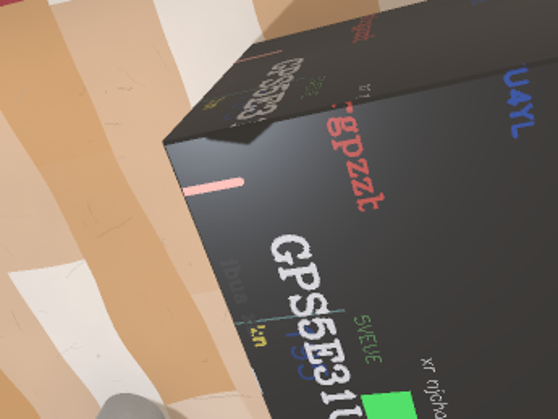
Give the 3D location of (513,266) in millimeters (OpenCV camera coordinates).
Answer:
(50, 12, 129)

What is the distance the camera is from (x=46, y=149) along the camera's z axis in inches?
9.50

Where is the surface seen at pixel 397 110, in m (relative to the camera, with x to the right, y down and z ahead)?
(0.023, -0.019, 0.117)

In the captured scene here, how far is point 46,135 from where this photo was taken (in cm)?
23.8

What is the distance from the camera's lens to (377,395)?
0.506ft

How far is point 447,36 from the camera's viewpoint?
0.464ft

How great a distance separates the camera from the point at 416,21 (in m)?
0.164

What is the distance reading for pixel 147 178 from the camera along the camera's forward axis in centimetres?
23.9

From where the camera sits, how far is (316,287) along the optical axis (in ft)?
0.465

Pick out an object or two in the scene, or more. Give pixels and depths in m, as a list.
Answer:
- box (479,230): 0.127 m

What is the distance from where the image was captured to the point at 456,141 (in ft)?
0.388
